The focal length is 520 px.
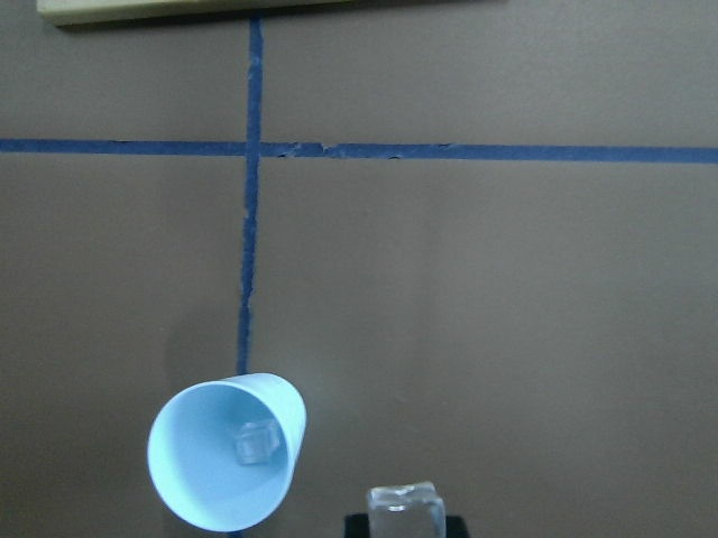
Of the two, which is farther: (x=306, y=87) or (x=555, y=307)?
(x=306, y=87)

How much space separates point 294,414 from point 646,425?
0.716 feet

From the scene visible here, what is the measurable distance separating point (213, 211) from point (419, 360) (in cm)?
17.2

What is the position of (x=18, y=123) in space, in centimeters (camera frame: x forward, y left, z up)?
(37.6, 24.9, 10.5)

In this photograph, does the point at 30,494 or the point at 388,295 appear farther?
the point at 30,494

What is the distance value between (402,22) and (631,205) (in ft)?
0.623

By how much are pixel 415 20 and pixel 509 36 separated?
0.062 m

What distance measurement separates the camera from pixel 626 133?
32.8 centimetres

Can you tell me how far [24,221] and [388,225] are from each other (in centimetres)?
26.3

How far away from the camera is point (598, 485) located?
32.5 cm

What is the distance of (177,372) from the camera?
1.175ft

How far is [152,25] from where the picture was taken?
1.200 ft

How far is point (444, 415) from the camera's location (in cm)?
33.7

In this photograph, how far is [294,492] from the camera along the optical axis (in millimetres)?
347

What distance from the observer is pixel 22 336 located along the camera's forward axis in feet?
1.220

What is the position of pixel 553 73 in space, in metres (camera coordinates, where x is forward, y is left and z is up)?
(0.334, -0.124, 0.125)

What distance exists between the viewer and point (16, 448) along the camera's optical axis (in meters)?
0.371

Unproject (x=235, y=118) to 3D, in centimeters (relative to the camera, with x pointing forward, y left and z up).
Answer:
(35.7, 8.6, 10.3)

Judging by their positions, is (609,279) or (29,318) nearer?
(609,279)

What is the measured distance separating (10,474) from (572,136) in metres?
0.453

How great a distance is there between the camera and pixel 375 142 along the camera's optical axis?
346 mm
